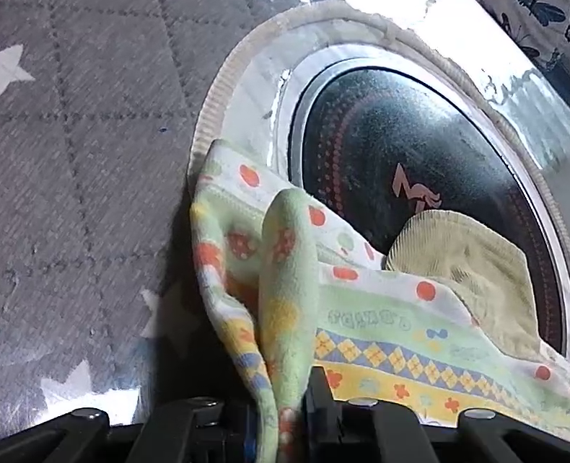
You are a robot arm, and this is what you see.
the surface at (254, 142) distance from the surface at (272, 347) ... 11.1 centimeters
the surface at (98, 78) distance from the surface at (147, 226) ... 6.4 centimeters
the surface at (178, 290) distance from the surface at (50, 327) ... 4.6 centimeters
the surface at (50, 327) z distance from camera ... 14.7 centimeters
